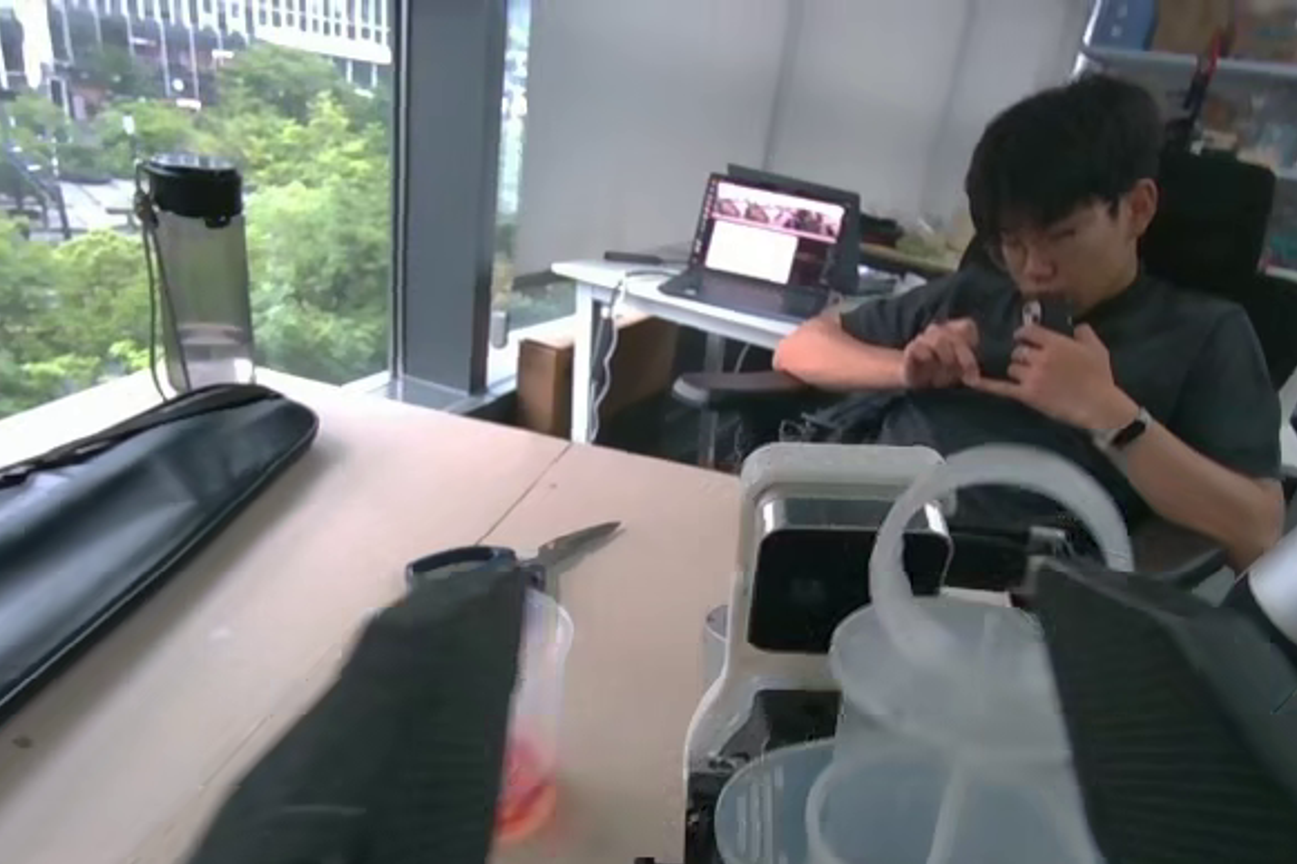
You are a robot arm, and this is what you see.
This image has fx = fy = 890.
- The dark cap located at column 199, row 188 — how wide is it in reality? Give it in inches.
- 2.5 inches.
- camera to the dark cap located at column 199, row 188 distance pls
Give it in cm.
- 66.6 centimetres.
